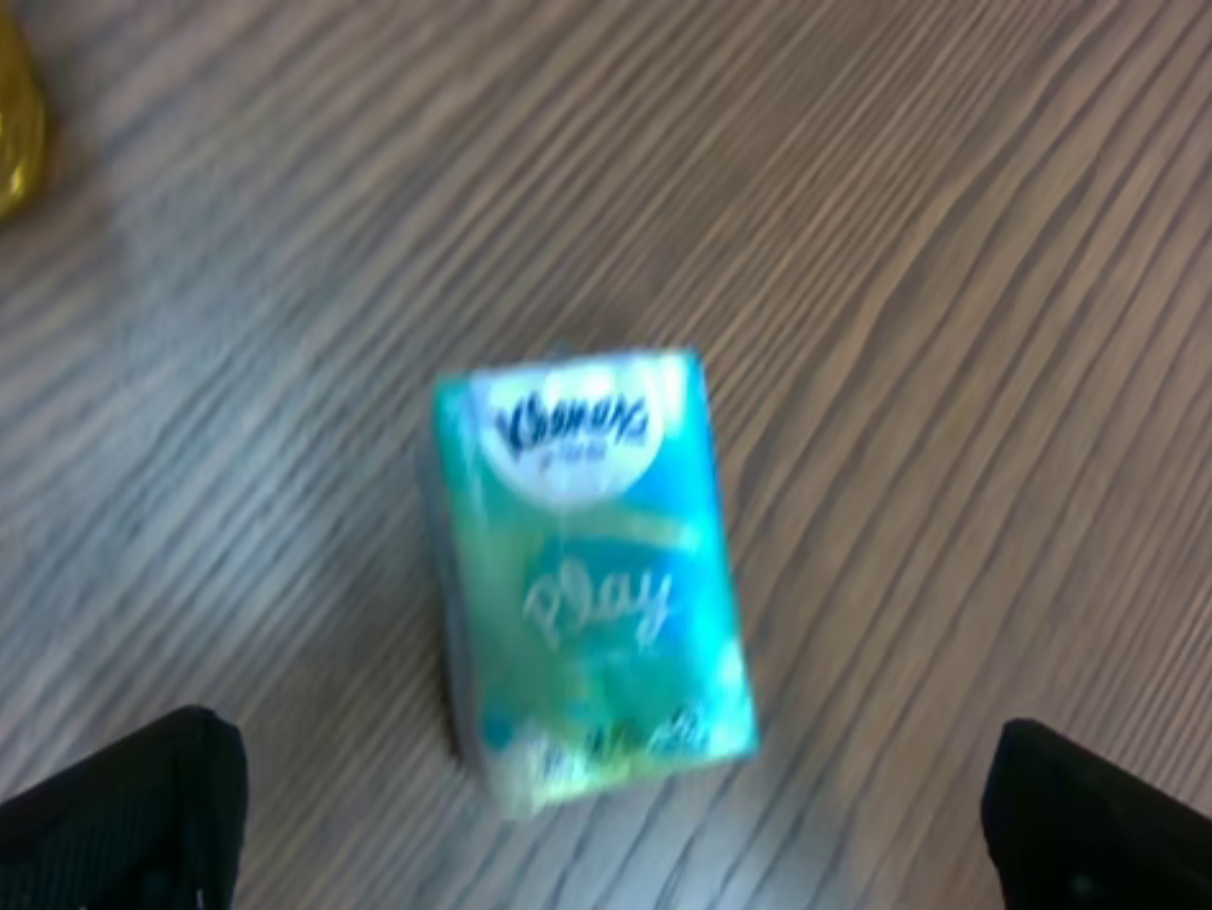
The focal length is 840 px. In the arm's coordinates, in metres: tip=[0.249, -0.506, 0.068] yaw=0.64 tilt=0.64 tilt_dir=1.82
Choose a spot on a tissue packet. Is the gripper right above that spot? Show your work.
Tissue packet: at (593, 578)
Where the gripper would land: (533, 705)
Gap right in the picture ≈ 0.009 m
Gap up in the picture ≈ 0.020 m
Picture right, in the arm's axes = (cos(yaw), sin(yaw)) = (cos(0.64), sin(0.64)) = (0.802, 0.597)
Picture up, in the arm's axes = (-sin(yaw), cos(yaw)) = (-0.597, 0.802)
Move = gap right × picture right + gap up × picture up = 0.009 × (0.802, 0.597) + 0.020 × (-0.597, 0.802) = (-0.005, 0.021) m
Goal = tip + move = (0.249, -0.506) + (-0.005, 0.021) = (0.244, -0.485) m
Length of the move = √((-0.005)² + 0.021²) = 0.022 m
Lined up (within 0.02 m)? 0.022 ≥ 0.02, so no
